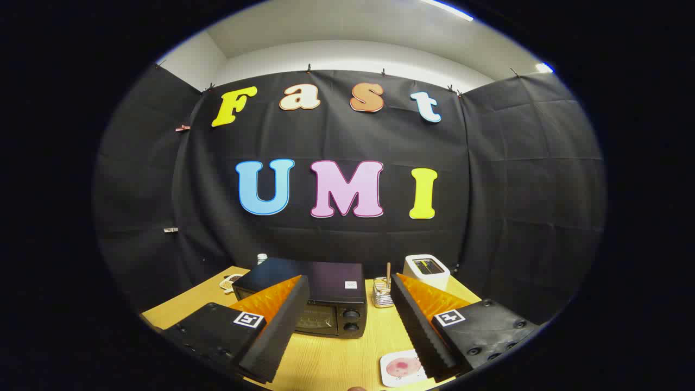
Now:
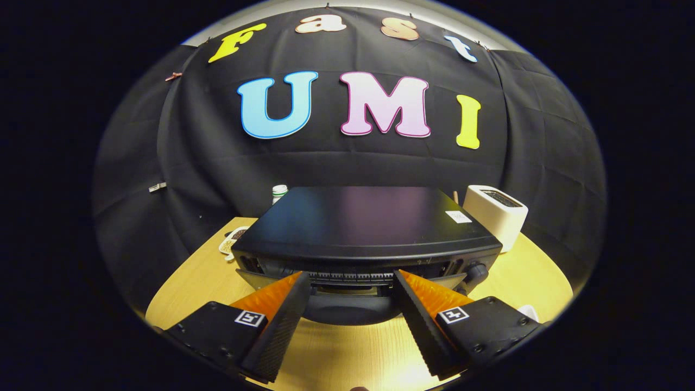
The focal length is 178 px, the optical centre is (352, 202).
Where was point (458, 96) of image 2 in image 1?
[413, 171]
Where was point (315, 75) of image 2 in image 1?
[292, 163]
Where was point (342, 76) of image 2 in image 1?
[312, 165]
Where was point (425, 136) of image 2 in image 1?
[379, 215]
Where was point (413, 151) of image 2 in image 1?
[369, 228]
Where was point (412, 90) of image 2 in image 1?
[368, 175]
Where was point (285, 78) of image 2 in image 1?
[270, 164]
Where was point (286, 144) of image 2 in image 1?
[272, 220]
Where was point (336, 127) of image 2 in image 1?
[307, 210]
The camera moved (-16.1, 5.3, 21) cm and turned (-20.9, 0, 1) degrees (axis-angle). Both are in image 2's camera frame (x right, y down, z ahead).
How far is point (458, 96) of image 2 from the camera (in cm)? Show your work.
Match in image 1: (413, 171)
Lens distortion: too large to triangulate
Depth by eye ≈ 55.5 cm
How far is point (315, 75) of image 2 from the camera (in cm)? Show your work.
Match in image 1: (292, 163)
Lens distortion: too large to triangulate
Depth by eye ≈ 48.3 cm
